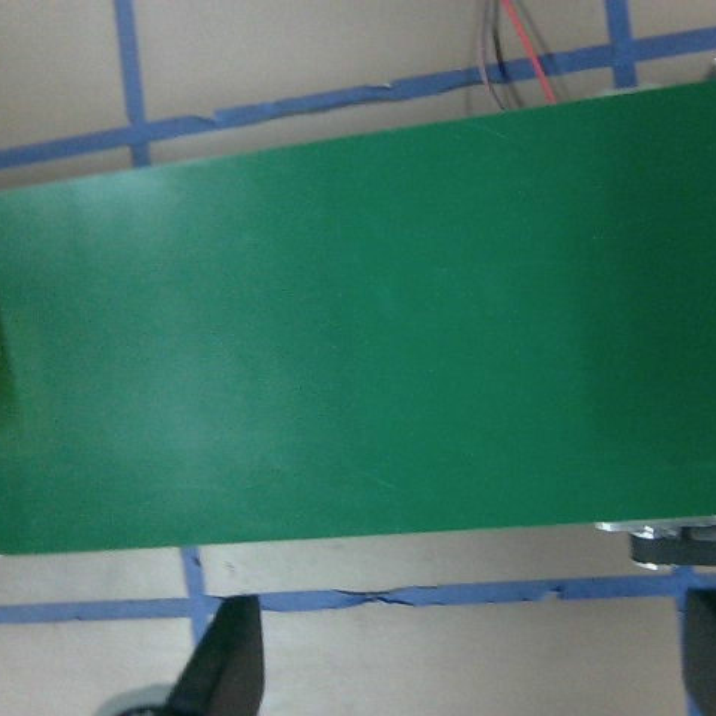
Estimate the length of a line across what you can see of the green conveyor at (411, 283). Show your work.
Real size ≈ 14.9 cm
Edges: (403, 132), (425, 529)
Size in pixels = √((425 - 403)² + (529 - 132)²) = 398 px
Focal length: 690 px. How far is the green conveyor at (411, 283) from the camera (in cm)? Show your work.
Depth = focal length · real size / size in pixels = 690 · 14.9 / 398 = 25.8 cm
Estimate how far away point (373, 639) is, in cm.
34.2
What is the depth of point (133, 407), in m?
0.28
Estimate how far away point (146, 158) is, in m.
0.35
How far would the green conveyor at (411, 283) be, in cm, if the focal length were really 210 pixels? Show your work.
Depth = focal length · real size / size in pixels = 210 · 14.9 / 398 = 7.9 cm
